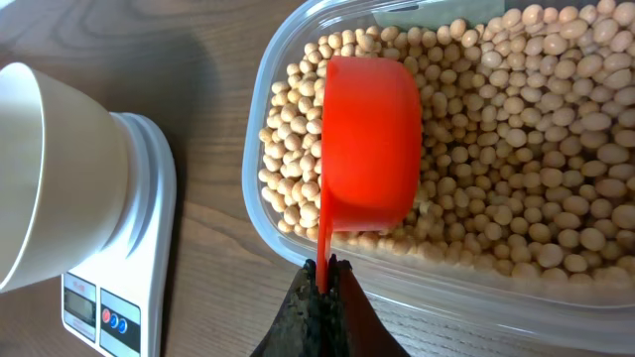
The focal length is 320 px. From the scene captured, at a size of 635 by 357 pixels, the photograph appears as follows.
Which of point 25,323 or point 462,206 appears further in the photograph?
point 25,323

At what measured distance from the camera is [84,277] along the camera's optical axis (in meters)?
0.306

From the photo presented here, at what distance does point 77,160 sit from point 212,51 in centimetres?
13.9

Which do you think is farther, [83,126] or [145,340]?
[145,340]

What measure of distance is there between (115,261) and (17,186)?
0.407 feet

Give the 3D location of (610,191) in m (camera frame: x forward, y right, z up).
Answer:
(0.098, 0.091, -0.005)

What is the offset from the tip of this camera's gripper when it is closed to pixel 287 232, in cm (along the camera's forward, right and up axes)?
(3.7, -1.1, 1.2)

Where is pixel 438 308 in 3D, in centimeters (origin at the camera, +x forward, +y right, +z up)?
(10.3, 4.0, -4.2)

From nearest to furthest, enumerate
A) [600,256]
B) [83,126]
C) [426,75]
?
[600,256]
[426,75]
[83,126]

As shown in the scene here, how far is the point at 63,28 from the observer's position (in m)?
0.452

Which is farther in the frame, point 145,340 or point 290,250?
point 145,340

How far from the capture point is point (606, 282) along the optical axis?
0.302ft

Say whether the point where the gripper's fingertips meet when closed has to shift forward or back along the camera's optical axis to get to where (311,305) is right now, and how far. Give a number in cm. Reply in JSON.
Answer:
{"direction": "back", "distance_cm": 1.9}

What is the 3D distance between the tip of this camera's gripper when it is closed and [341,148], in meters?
0.044

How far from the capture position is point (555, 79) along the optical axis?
0.106 meters

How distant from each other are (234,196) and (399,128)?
0.181 meters

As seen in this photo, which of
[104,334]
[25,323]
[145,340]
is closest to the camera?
[145,340]

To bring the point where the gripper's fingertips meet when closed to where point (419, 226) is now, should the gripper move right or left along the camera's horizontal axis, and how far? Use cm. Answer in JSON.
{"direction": "right", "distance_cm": 4.0}

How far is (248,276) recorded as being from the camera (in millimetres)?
231

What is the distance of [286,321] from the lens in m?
0.069

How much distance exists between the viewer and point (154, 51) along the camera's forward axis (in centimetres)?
32.7

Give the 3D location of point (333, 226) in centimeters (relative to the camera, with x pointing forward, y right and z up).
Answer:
(9.8, 0.6, -1.5)

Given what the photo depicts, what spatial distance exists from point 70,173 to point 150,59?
17.5 cm

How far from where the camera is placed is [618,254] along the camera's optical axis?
0.095 meters

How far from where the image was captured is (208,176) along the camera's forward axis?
26.3cm

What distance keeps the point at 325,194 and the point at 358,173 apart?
0.036ft

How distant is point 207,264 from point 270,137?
0.154 m
